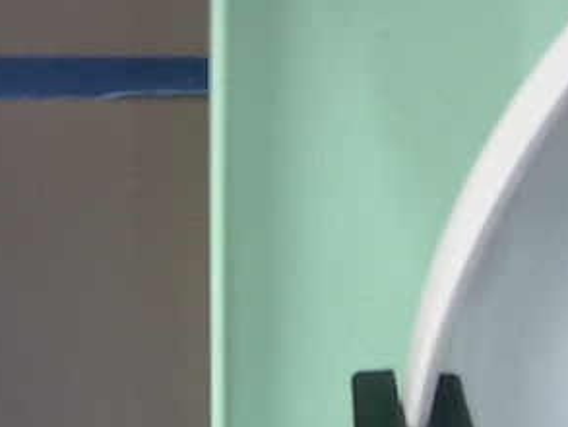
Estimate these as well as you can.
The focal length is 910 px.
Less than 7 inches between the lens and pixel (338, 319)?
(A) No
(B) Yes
A
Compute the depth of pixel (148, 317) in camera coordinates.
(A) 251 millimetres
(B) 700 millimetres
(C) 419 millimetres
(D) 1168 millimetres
A
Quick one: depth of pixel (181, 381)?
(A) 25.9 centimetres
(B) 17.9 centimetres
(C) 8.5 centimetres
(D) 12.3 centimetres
A
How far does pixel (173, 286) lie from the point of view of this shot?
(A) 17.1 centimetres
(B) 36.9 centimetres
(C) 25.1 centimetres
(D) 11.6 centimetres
C
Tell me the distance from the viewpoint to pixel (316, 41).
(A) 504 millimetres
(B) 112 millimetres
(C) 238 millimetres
C
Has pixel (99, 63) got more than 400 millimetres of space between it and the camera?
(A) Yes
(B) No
B
